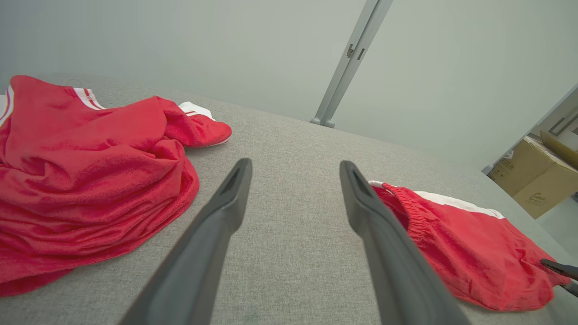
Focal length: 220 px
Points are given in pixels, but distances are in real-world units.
Can you measure the point at <501, 127> to the point at <473, 45>? Roughly is fine. Reply in plain English.
Estimated: 433 mm.
Next, the distance between the point at <198, 82> and the point at <255, 221>. Roughly is fine. Reply in plain English.
Roughly 498 mm.
Tell me the distance from the viewpoint to the point at <198, 82>. Roughly is fine. Reply in plain English.
Depth: 580 mm.
How far away does the point at <255, 221> sit from the point where this was shot? Roughly is fine. Reply in plain English.
Looks like 209 mm.
Can you tell how far the point at <73, 16> is from the camera? Roughly is fine. Reply in plain English.
I'd say 424 mm.
Checking: how far is the point at <78, 111> from the point at <146, 261>? Roughly is fine. Reply in plain English.
184 mm or so.
Identify the one closer to the camera: the point at <78, 111> or the point at <146, 261>. Reply in plain English.
That's the point at <146, 261>.
Ranking the point at <501, 127> and the point at <473, 45> by distance from the camera, which comes out farther? Reply in plain English.
The point at <501, 127> is farther.
